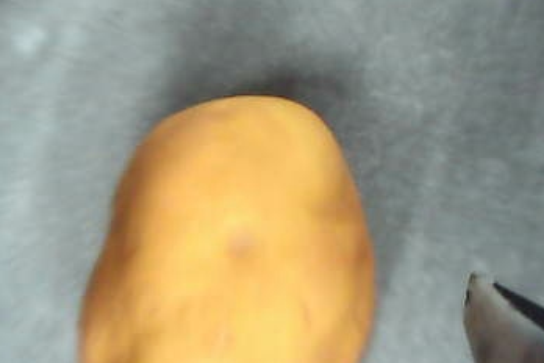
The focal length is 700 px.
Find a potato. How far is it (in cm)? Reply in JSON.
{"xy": [230, 299], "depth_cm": 13.1}
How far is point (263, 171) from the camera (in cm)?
14.0
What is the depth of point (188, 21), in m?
0.196
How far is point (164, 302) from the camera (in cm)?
13.3
